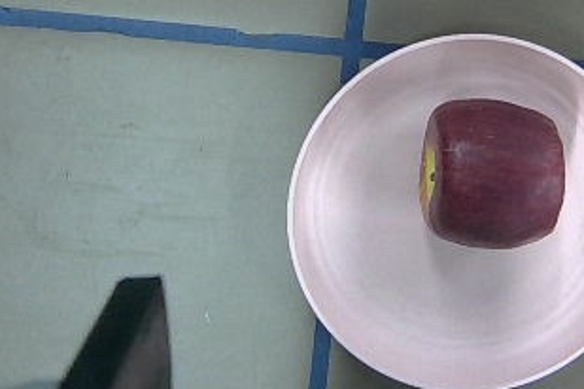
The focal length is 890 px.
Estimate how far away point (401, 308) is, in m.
0.489
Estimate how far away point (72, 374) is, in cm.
11.3
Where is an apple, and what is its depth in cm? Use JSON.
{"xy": [496, 170], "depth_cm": 40.4}
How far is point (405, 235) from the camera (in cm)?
48.4
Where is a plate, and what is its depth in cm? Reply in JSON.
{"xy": [365, 242], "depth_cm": 48.3}
